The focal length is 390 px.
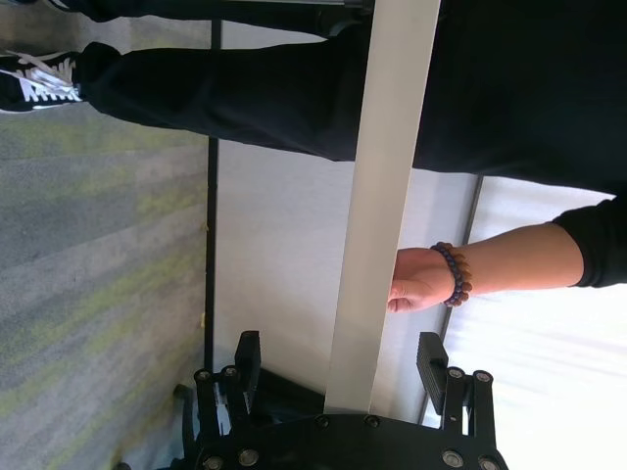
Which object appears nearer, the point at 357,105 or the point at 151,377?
the point at 357,105

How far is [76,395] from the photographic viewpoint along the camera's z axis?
107.3 centimetres

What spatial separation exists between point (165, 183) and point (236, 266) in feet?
1.593

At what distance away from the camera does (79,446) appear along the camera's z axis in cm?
111.7

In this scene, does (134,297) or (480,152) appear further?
(134,297)

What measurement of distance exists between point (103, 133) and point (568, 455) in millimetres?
1874

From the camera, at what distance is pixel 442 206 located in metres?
1.331

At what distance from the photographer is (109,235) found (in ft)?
3.560

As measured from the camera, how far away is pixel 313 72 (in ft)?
2.032

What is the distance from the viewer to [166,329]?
4.755 ft

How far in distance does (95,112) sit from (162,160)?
0.296 meters

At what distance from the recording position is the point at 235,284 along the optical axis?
164.7 centimetres

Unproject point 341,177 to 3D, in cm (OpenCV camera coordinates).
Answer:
(10.1, -21.4, 139.8)

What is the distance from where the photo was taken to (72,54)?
78.0 cm

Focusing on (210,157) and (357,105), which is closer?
(357,105)

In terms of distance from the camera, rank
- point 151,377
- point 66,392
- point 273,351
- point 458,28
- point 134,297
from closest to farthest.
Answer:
point 458,28 < point 66,392 < point 134,297 < point 151,377 < point 273,351

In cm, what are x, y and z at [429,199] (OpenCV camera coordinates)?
(40.2, -13.1, 133.8)

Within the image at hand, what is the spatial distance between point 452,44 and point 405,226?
36.05 inches

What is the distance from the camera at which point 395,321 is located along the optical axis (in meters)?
1.498

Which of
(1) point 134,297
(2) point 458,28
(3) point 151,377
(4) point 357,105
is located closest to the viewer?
(2) point 458,28

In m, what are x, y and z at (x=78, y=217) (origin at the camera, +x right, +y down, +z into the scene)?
(-0.595, -0.049, 0.972)

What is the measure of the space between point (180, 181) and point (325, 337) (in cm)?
83.4

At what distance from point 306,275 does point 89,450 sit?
35.49 inches
